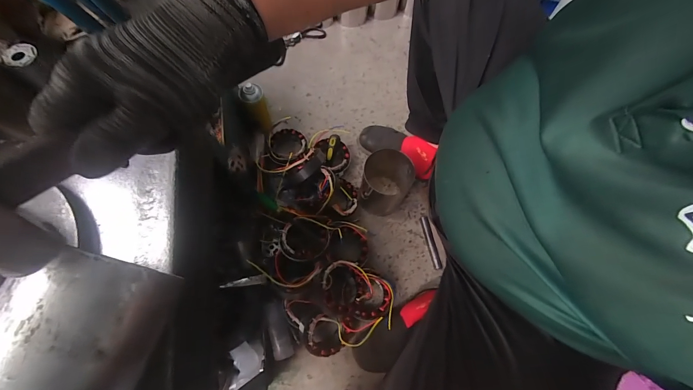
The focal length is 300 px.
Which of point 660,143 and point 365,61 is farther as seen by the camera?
point 365,61

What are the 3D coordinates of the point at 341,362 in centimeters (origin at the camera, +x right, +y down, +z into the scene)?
(-1.2, 39.1, 70.1)

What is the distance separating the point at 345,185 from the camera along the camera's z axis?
32.16 inches

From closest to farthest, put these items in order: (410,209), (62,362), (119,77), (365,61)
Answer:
(119,77)
(62,362)
(410,209)
(365,61)

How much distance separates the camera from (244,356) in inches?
22.82

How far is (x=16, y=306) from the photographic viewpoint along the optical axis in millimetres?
206

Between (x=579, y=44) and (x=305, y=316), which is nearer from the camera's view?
(x=579, y=44)

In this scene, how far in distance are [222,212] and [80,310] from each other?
454mm

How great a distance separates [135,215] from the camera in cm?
35.4

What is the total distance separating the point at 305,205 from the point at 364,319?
30.3 centimetres

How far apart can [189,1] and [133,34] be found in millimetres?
40

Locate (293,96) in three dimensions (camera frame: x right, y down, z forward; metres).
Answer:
(-0.174, -0.325, 0.994)

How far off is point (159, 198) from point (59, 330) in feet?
0.597

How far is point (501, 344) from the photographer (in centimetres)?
34.4

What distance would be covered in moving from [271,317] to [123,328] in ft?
1.617

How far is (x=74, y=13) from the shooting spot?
44.9 cm

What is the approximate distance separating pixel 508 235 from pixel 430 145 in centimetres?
49.4

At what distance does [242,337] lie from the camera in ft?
2.048

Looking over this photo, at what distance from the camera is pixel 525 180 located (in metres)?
0.295

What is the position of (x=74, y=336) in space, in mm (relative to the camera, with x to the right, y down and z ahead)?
(-191, 99, 210)

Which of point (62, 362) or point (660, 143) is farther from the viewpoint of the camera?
point (62, 362)

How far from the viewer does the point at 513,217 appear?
0.986 feet

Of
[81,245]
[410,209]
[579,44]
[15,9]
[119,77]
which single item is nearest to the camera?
[119,77]
